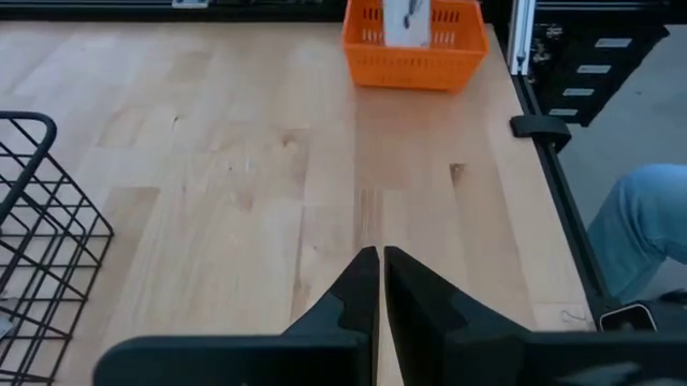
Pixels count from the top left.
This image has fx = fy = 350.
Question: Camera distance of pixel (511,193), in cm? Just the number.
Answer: 32.3

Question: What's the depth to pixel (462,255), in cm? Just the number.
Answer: 29.0

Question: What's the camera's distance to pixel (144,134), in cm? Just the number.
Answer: 36.9

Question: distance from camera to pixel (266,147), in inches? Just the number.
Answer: 14.1

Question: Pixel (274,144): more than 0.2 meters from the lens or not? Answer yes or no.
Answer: yes

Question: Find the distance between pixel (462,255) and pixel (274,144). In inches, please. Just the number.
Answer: 8.3

